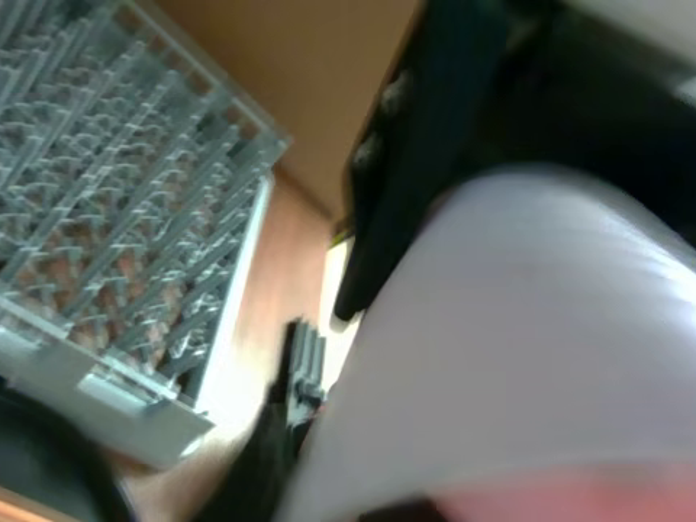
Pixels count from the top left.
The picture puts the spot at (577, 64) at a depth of 4 inches.
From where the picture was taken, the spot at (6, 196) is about 17 inches away.
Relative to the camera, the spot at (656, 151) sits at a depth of 5 inches.
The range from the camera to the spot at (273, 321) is 26 inches.
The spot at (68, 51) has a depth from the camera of 22 inches.
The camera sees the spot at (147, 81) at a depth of 25 inches.
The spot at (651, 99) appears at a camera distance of 4 inches.
